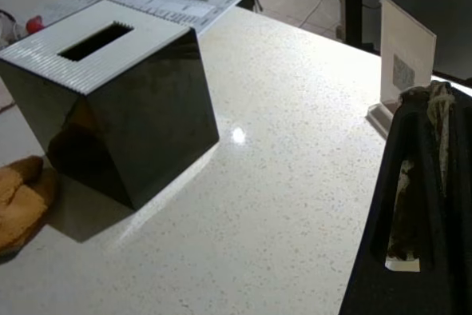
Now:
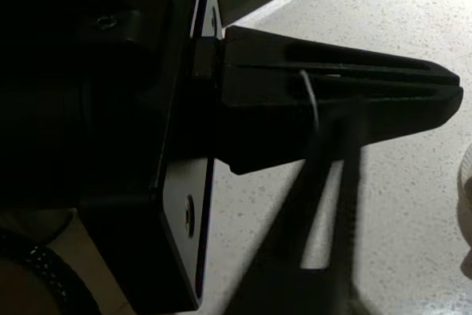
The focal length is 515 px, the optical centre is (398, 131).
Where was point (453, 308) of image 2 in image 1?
out of view
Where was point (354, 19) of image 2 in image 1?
[262, 180]
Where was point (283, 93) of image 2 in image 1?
out of view
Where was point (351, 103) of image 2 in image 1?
out of view
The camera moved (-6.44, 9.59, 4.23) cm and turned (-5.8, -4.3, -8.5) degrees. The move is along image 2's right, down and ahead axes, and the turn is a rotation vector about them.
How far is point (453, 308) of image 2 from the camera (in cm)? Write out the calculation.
In image 1: out of view, so can't triangulate
Estimated depth ≈ 34.4 cm
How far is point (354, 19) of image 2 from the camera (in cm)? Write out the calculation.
In image 1: (262, 180)
Lens distortion: small
With the camera's turn undone = (262, 180) rotated by (5.8, 4.3, 8.5) degrees = (301, 110)
Shift in y = 110 - 19 = 91 px
Pixels from centre = 110 - 131 = -21 px
Depth = (focal length * move down - pixels from centre * move ahead) / shift = (515 * 9.59 - (-21) * 4.23) / 91 = (4938.85 - (-88.83)) / 91 = 5027.68 / 91 = 55.2 cm
